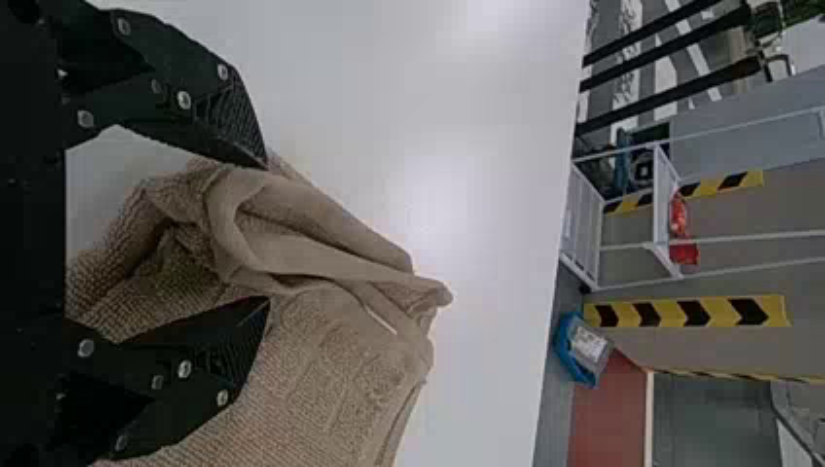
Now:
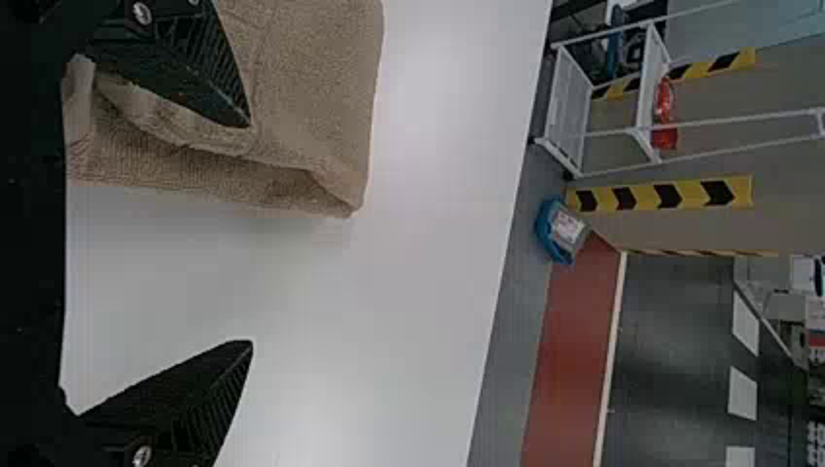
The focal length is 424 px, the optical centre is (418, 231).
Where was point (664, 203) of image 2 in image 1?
[691, 320]
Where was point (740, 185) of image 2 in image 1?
[772, 304]
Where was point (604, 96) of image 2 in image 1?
[616, 210]
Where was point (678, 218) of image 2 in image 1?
[708, 338]
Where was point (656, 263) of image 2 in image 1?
[686, 385]
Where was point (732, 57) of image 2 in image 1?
[740, 176]
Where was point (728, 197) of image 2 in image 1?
[761, 316]
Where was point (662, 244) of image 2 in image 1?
[693, 365]
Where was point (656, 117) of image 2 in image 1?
[673, 232]
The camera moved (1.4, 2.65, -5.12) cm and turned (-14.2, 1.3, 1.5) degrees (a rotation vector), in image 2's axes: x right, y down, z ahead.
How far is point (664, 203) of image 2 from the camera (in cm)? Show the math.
Match in image 1: (691, 320)
Lens distortion: small
Without the rotation = (691, 320) rotated by (14.2, -1.3, -1.5) degrees = (674, 206)
Shift in x = 674 - 664 = 10 px
Pixels from centre = 674 - 418 = 256 px
Depth = (focal length * move right - pixels from centre * move ahead) / shift = (424 * 1.4 - 256 * (-5.12)) / 10 = (593.6 - (-1310.72)) / 10 = 1904.32 / 10 = 190.4 cm
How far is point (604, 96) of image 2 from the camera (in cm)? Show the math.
Match in image 1: (616, 210)
Lens distortion: small
Without the rotation = (616, 210) rotated by (14.2, -1.3, -1.5) degrees = (611, 97)
Shift in x = 611 - 604 = 7 px, too small to triangulate
Depth by eye ≈ 228.5 cm
